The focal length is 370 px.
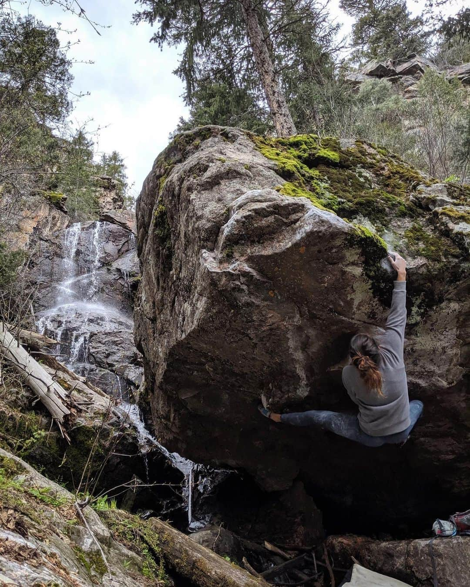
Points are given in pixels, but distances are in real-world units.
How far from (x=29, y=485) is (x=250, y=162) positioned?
3863 mm

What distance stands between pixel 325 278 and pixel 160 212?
279 cm

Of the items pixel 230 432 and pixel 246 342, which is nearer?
pixel 246 342

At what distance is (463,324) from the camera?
381 cm

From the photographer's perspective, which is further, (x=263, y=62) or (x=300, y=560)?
(x=263, y=62)

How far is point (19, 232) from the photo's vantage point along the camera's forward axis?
46.5ft

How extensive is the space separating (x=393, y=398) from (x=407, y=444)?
2.02 metres

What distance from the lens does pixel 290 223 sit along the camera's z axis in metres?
3.31

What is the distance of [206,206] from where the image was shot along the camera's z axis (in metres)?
3.91

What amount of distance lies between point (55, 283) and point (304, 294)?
519 inches

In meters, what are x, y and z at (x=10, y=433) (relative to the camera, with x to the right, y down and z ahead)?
(-2.89, 1.81, 4.77)

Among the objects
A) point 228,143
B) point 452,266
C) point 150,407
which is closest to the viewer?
point 452,266

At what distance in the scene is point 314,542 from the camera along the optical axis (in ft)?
17.6

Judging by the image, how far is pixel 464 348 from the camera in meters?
3.94

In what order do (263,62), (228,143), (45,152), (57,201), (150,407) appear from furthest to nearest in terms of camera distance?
1. (57,201)
2. (45,152)
3. (263,62)
4. (150,407)
5. (228,143)

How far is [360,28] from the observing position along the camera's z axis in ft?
88.4

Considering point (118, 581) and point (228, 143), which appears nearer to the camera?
point (118, 581)

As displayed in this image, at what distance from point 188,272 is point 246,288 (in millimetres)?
1017

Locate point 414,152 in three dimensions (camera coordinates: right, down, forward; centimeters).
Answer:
(662, -518, 1362)

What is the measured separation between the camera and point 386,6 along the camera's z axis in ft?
86.5

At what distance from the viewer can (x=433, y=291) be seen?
3.64 m

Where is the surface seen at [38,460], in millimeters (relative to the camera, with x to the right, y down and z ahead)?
(-2593, 2202, 4887)

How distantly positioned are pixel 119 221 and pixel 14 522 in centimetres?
1887
